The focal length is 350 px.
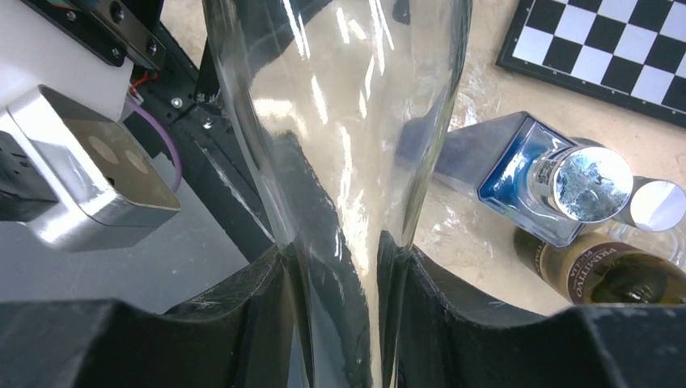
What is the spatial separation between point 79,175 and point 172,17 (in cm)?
47.4

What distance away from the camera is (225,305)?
77mm

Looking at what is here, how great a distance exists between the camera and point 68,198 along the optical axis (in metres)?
0.09

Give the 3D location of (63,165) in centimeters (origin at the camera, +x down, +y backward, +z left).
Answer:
(-0.9, -8.9, 7.4)

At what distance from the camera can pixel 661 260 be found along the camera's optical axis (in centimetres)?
27.7

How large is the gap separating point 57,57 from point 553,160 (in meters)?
0.19

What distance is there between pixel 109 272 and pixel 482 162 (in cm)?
54.6

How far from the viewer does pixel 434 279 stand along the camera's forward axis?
0.320 feet

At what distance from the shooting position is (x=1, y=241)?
52.6 cm

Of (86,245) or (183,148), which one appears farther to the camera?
(183,148)

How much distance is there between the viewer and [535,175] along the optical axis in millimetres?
170

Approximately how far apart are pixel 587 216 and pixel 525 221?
0.127 ft

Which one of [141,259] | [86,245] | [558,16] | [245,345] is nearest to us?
[245,345]

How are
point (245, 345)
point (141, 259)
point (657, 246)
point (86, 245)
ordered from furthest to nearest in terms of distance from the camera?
point (141, 259), point (657, 246), point (86, 245), point (245, 345)

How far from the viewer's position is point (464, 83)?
0.44 metres

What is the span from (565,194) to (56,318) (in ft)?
0.56

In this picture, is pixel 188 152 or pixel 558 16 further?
pixel 188 152

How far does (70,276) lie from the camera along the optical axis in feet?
1.71

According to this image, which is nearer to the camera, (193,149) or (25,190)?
(25,190)

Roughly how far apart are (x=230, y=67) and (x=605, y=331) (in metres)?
0.16

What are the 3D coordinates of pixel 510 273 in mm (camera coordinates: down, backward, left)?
(100, -469, -215)

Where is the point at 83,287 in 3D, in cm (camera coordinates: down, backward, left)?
(13.3, -52.2, 40.0)

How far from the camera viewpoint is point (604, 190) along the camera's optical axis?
15.0cm
